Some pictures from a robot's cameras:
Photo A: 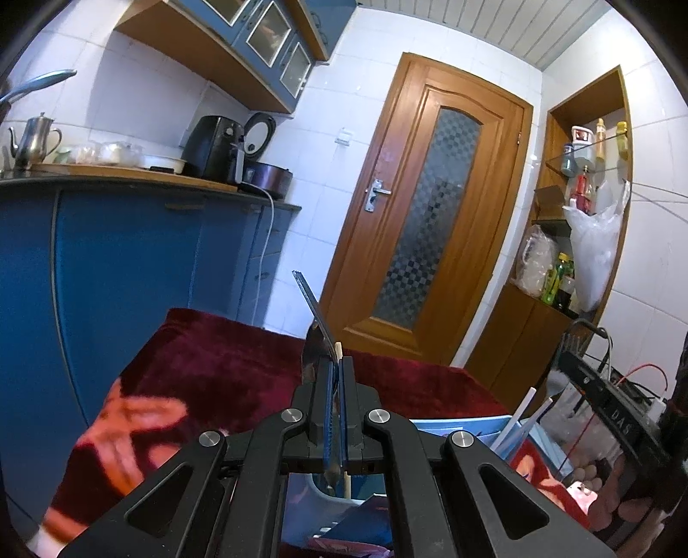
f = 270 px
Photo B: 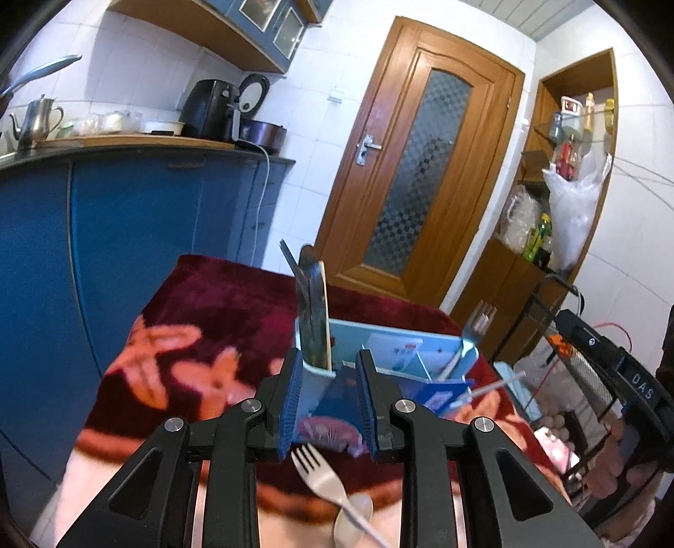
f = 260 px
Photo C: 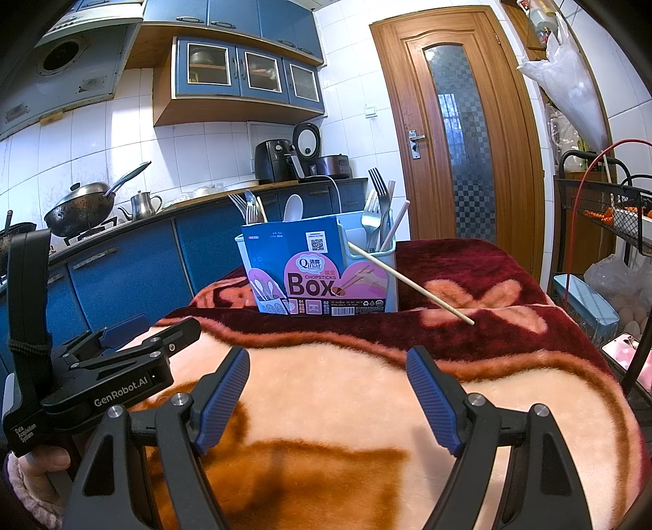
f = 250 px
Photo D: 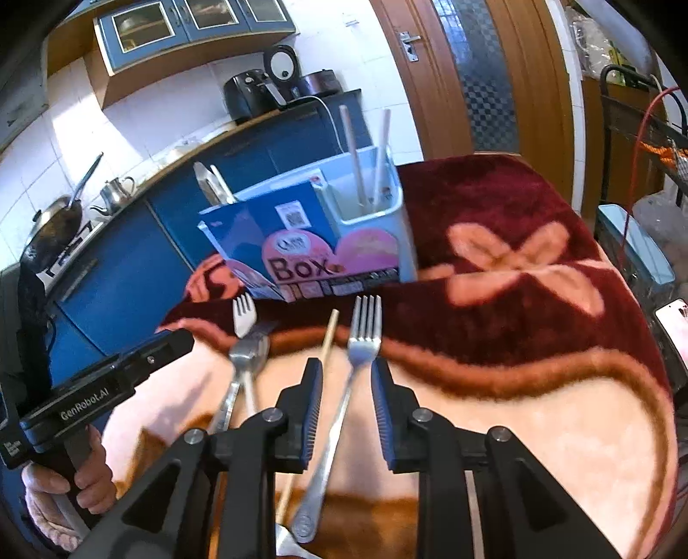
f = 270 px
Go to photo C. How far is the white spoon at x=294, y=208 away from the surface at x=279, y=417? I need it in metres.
0.24
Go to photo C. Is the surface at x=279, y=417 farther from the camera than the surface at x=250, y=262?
no
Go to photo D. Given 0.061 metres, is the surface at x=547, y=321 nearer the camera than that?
no
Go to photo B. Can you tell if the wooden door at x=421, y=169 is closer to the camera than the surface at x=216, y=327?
no
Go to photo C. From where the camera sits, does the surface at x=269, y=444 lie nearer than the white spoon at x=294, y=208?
yes
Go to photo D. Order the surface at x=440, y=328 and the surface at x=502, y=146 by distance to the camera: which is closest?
surface at x=440, y=328
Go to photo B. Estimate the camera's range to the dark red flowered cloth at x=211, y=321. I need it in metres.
0.32
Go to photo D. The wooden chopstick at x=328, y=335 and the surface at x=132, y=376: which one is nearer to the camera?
surface at x=132, y=376
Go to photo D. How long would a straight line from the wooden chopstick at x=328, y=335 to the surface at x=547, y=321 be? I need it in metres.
0.17
